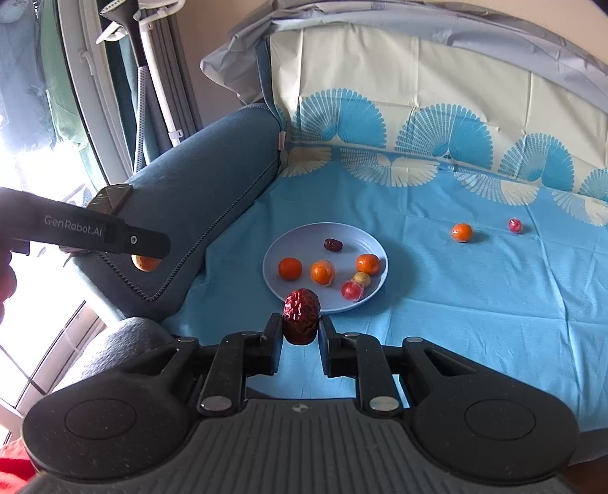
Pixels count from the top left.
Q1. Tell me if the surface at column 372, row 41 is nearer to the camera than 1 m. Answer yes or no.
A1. Yes.

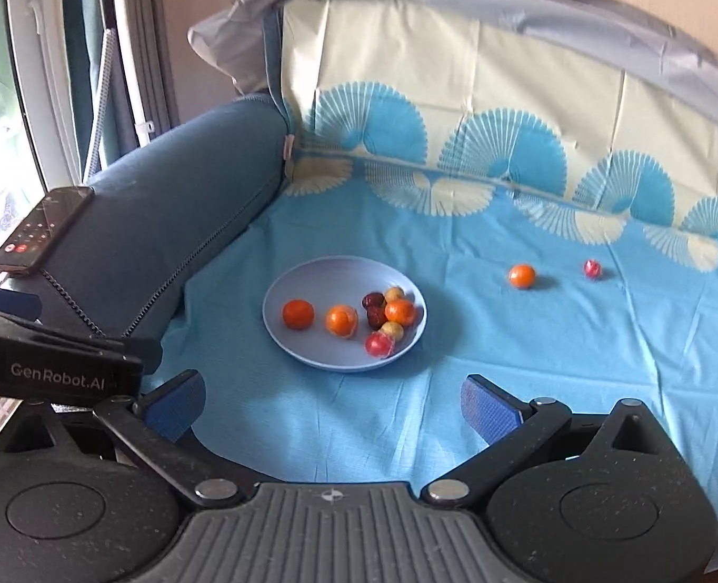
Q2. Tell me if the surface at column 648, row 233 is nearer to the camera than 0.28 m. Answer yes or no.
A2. No.

